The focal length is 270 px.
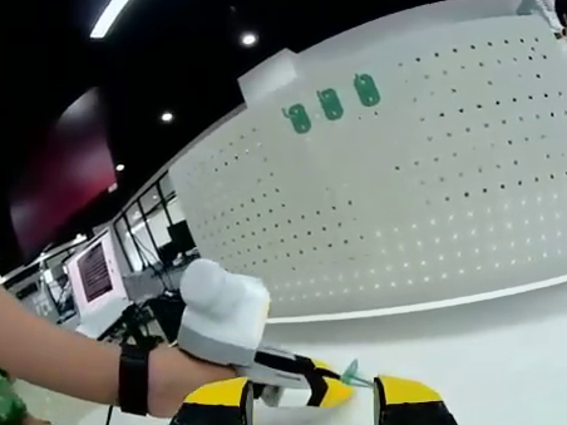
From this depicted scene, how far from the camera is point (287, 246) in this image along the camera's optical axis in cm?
42.4

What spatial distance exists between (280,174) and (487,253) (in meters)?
0.315

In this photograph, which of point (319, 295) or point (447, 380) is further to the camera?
point (319, 295)

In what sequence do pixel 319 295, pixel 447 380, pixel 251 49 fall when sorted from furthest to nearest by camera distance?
pixel 251 49
pixel 319 295
pixel 447 380

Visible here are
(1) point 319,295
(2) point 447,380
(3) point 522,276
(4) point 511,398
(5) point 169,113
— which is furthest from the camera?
(5) point 169,113

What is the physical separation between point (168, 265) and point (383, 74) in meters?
2.896

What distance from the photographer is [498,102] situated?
220 mm

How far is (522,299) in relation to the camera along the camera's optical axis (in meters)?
0.228

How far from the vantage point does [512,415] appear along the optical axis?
0.334 ft

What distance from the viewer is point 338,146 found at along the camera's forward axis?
343mm

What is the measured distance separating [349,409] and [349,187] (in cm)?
27.3

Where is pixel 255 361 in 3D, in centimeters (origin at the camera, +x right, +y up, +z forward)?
(-2.8, -12.9, 20.5)

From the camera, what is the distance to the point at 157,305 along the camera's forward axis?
96.27 inches

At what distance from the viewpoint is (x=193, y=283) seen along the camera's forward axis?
0.587 ft

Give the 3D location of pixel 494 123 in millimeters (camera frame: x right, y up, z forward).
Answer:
(244, 121, 230)

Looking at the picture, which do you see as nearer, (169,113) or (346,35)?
(346,35)

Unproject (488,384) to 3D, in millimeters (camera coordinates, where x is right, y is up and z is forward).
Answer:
(188, -152, 149)

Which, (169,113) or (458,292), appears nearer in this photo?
(458,292)

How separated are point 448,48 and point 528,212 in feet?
0.752

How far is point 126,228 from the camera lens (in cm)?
566.9

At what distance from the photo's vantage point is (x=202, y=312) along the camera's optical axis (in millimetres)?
176

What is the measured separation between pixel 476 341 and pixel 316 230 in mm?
268

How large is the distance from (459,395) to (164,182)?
555.4 centimetres
